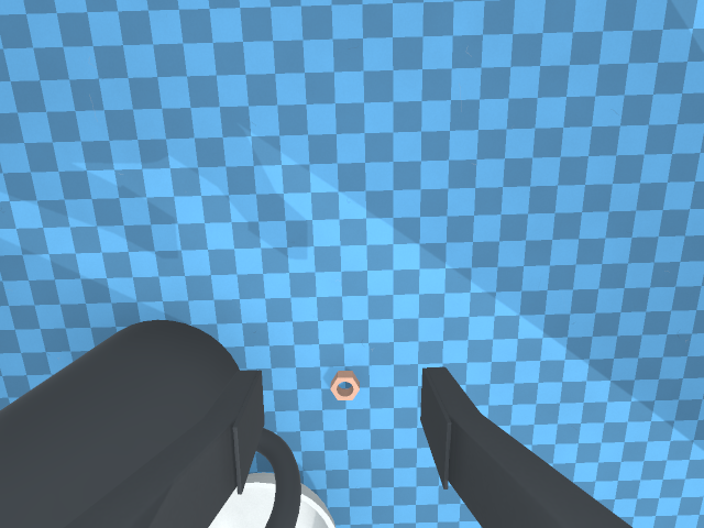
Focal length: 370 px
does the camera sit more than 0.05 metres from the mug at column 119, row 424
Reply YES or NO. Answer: YES
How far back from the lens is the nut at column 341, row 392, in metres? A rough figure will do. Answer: roughly 0.19 metres
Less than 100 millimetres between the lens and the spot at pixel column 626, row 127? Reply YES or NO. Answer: NO
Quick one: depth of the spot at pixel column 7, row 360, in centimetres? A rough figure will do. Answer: roughly 19 centimetres
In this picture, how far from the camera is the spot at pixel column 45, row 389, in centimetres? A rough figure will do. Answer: roughly 12 centimetres
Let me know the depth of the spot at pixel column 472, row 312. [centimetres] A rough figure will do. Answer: roughly 18 centimetres
